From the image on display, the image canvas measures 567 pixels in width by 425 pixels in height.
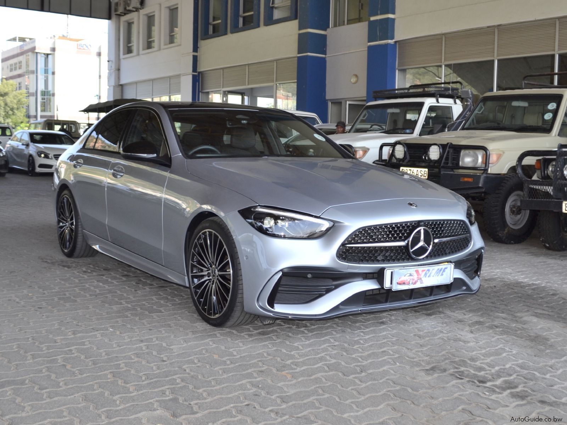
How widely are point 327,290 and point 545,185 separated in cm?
469

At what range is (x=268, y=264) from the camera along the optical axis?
4.22m

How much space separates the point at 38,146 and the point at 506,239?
17.4 metres

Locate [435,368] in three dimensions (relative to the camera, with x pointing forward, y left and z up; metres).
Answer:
(4.07, -0.90, -0.92)

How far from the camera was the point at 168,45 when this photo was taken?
33125 millimetres

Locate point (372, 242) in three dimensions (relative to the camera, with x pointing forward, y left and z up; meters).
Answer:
(4.39, -0.57, -0.19)

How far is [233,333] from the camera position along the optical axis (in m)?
4.65

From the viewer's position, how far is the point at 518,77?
17.5 metres

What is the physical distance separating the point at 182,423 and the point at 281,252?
132 centimetres

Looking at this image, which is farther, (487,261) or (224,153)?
(487,261)

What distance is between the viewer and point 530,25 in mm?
17109

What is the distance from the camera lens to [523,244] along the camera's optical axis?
9.11 meters

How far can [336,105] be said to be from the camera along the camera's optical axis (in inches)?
947

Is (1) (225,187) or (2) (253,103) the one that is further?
(2) (253,103)

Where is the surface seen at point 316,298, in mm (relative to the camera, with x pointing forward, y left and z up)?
(4297, -207, -539)

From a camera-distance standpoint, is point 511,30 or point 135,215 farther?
point 511,30

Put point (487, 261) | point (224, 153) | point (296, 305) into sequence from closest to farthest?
point (296, 305), point (224, 153), point (487, 261)

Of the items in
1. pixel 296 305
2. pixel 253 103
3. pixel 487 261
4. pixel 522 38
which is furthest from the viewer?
pixel 253 103

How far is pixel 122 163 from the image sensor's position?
596 centimetres

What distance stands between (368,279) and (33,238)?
5.66 metres

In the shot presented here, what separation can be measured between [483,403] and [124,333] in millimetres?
2378

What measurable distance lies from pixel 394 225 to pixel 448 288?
706 millimetres

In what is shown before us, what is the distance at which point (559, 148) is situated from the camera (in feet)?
25.3
